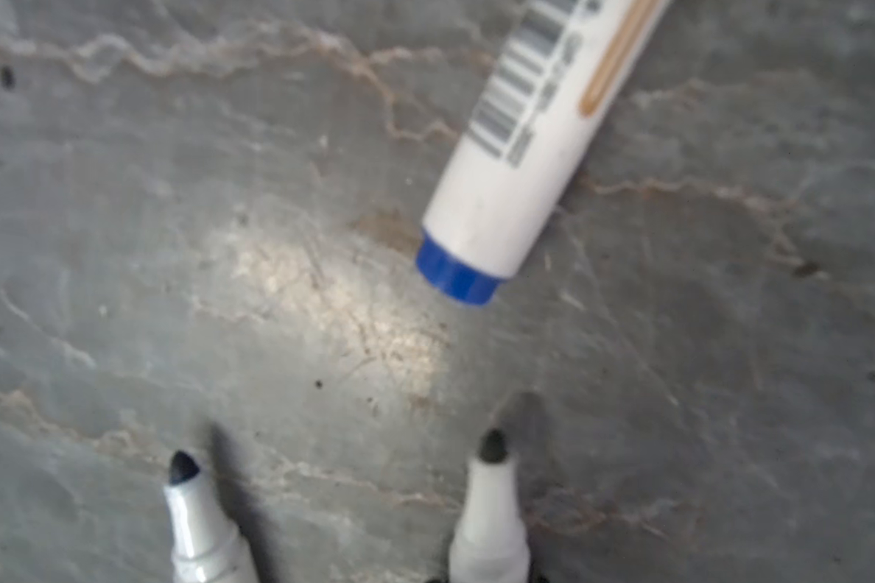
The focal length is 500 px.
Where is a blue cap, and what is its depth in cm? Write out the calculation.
Pixel: (448, 274)
Edge pixels: (417, 252), (490, 297)
Size in the image = √((490 − 417)² + (297 − 252)²) = 86 px
Physical size ≈ 1.1 cm
Distance from the camera = focal length × physical size / size in the image = 500 × 1.1 / 86 = 6.4 cm
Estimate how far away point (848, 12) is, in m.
0.06
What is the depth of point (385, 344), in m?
0.08
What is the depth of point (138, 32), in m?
0.07
